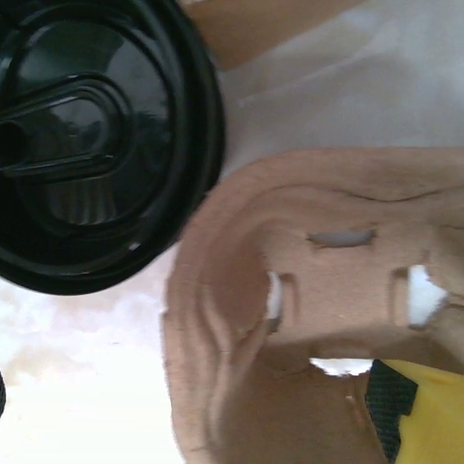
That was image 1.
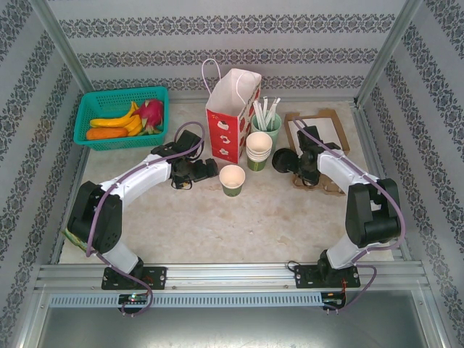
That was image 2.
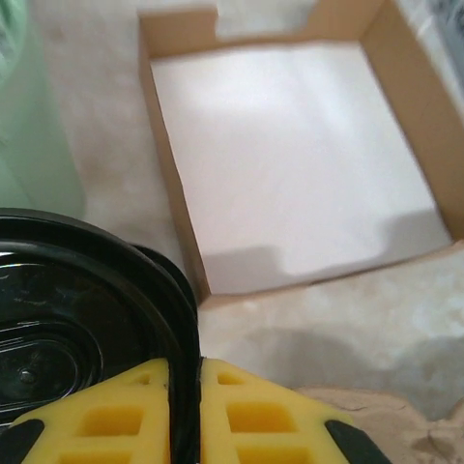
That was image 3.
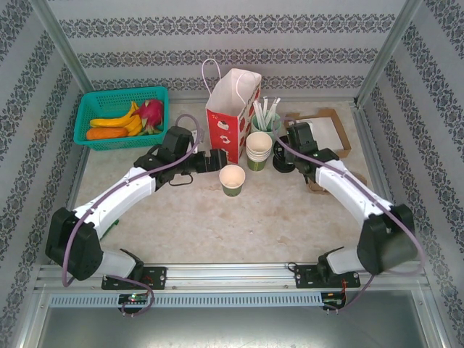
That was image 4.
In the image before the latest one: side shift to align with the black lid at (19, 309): 40 millimeters left
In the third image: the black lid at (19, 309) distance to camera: 91 millimeters
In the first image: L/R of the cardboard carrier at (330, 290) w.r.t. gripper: right
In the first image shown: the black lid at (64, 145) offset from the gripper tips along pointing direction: 45 millimeters
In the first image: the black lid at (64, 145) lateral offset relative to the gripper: 36 millimeters left
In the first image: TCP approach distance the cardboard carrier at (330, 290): 45 millimeters
